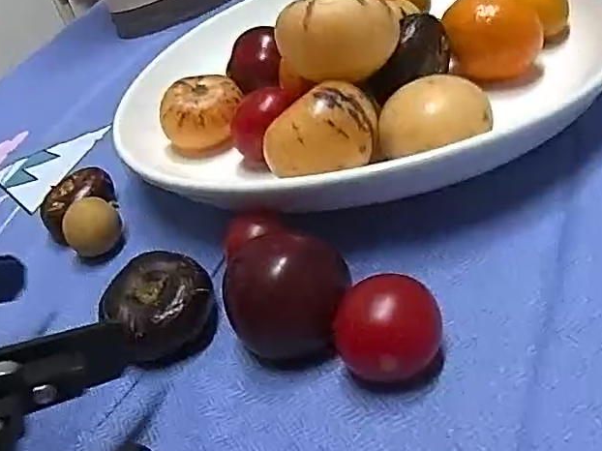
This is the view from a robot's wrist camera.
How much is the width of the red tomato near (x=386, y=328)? roughly 0.030 m
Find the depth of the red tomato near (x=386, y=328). roughly 0.159 m
